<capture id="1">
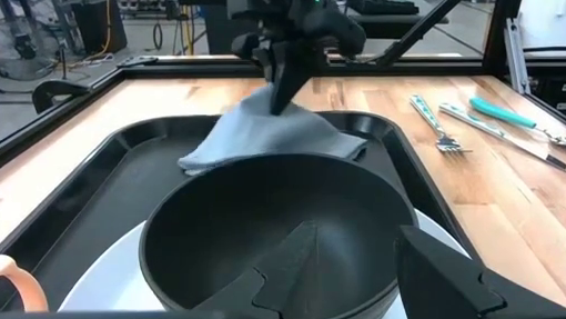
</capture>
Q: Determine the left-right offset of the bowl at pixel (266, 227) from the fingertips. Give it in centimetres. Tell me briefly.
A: Estimate: 5.5 cm left.
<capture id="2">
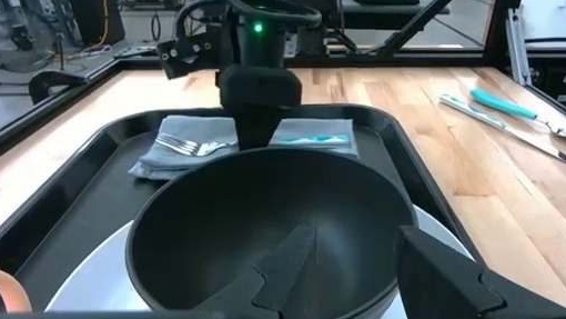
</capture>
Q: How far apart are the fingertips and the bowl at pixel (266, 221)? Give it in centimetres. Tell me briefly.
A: 16.5 cm away.
